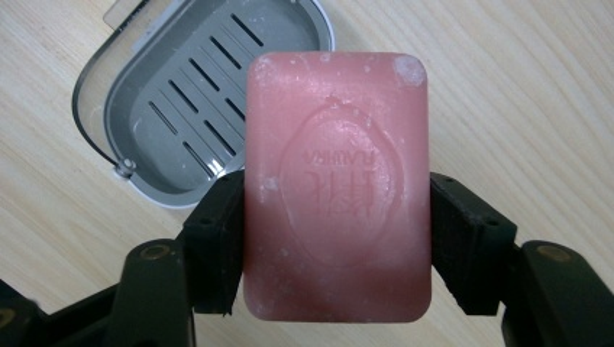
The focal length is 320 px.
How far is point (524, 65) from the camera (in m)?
0.202
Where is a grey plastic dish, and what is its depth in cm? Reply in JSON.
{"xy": [170, 110], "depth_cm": 17.1}
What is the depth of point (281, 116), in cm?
8.3
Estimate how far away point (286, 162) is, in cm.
8.4
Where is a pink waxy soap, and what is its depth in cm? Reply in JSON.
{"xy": [338, 265], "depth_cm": 8.4}
